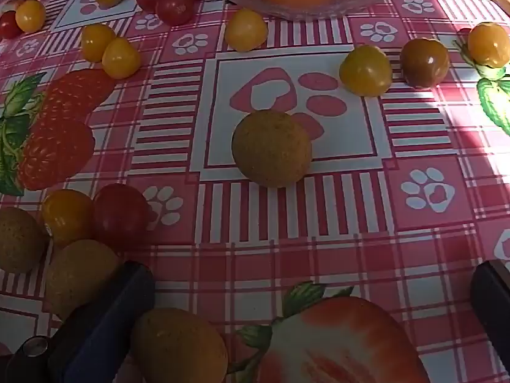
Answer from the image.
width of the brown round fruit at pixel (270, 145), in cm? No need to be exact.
3
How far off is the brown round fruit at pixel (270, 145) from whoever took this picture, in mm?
119
